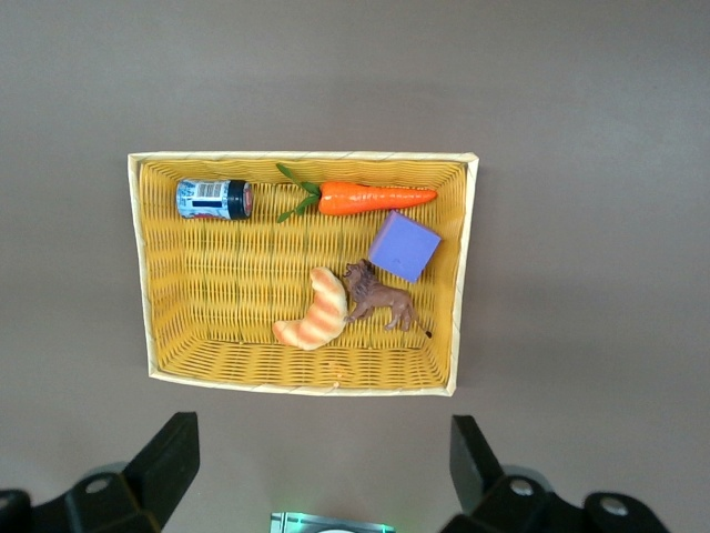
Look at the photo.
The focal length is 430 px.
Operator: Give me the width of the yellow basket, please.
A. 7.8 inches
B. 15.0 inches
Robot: B
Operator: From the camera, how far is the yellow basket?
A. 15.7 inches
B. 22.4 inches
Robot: B
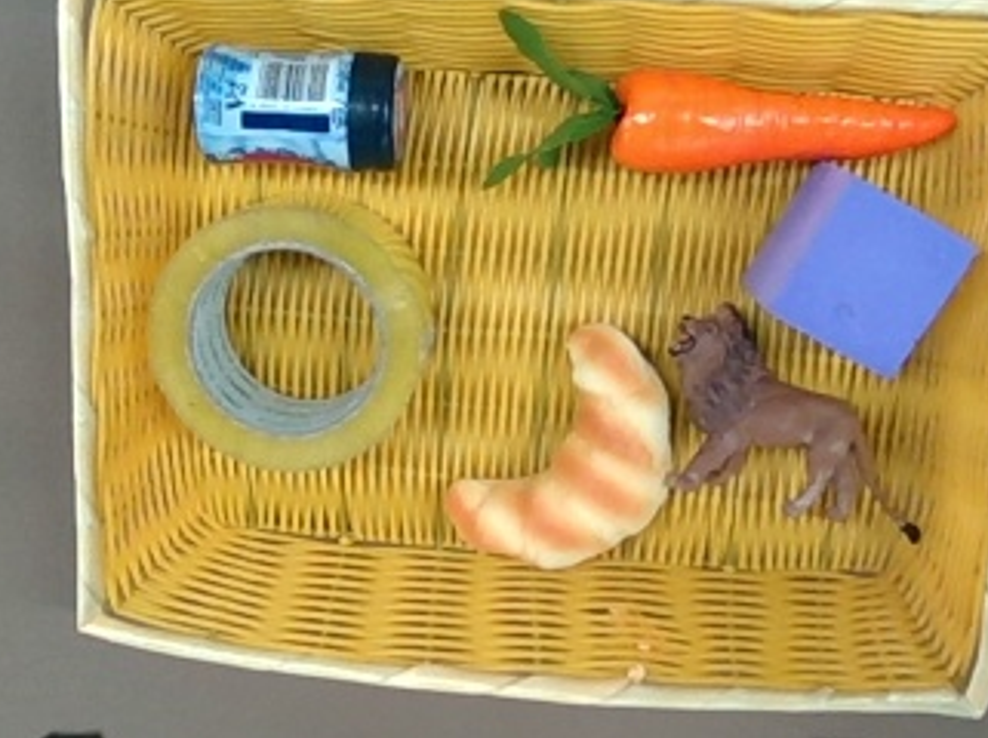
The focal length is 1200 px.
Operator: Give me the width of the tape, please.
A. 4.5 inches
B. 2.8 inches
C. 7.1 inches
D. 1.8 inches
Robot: A
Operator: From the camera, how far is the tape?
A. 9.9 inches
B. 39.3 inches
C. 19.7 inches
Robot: C
